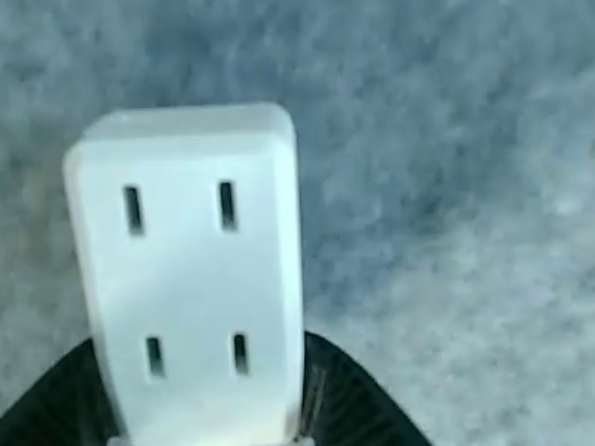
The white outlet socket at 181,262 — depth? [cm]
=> About 9.4 centimetres
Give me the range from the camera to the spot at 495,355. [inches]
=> About 5.6 inches
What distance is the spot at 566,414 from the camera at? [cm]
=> About 15.0 centimetres
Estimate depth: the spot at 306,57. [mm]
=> About 115 millimetres
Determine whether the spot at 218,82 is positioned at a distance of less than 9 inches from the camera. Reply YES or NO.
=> YES
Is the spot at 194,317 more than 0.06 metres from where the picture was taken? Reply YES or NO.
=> YES
